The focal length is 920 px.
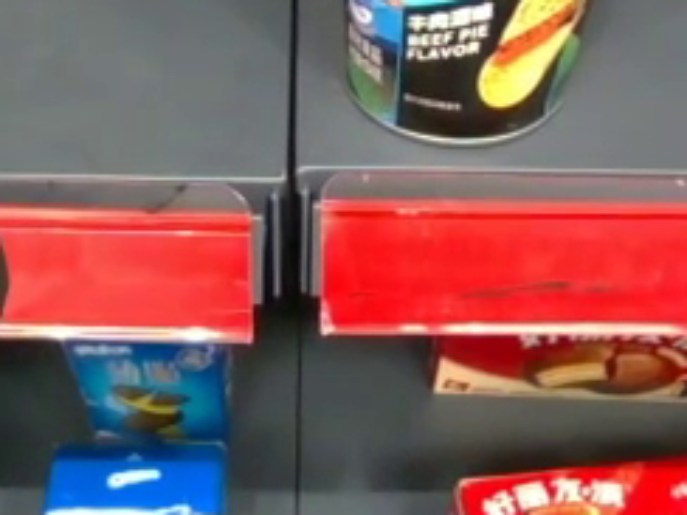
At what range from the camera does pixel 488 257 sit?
25.7 centimetres

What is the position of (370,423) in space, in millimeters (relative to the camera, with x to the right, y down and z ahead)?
(17, 115, 631)

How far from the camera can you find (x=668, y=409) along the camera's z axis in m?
0.640

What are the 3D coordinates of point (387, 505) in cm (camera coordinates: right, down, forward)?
(2.8, 16.2, 59.6)

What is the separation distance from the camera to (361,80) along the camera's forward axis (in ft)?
0.863

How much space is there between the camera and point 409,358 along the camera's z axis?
0.663 metres

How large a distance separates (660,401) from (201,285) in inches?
18.73

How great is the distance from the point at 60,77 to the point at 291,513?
386mm

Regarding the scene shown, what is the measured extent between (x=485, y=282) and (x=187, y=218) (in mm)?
85

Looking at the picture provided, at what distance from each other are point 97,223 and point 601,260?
0.139 meters

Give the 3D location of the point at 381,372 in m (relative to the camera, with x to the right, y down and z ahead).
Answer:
(0.026, 0.083, 0.654)

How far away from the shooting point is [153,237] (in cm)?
24.9

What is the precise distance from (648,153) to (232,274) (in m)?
0.122

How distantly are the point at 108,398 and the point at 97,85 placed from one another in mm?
325

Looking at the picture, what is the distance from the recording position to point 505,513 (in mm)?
496

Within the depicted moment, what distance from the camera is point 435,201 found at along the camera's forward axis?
9.92 inches

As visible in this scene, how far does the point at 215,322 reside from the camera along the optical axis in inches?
10.28

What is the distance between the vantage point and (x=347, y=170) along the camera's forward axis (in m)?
0.257
